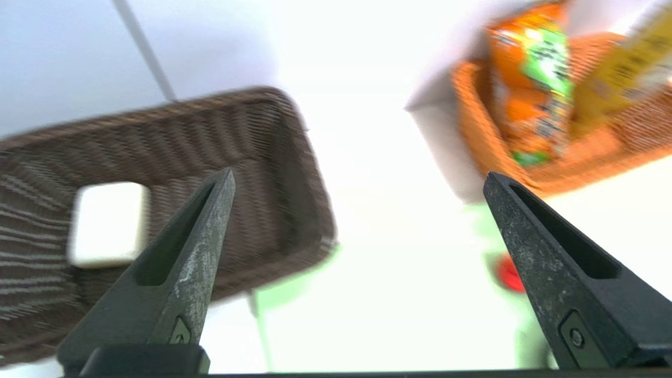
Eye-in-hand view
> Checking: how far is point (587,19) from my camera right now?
17.5 inches
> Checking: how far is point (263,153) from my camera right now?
16.7 inches
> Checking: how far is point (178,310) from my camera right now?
2.9 inches
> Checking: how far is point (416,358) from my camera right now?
14.0 inches
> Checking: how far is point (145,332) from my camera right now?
2.5 inches
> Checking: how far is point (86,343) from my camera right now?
2.4 inches
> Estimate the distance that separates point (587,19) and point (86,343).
23.5 inches
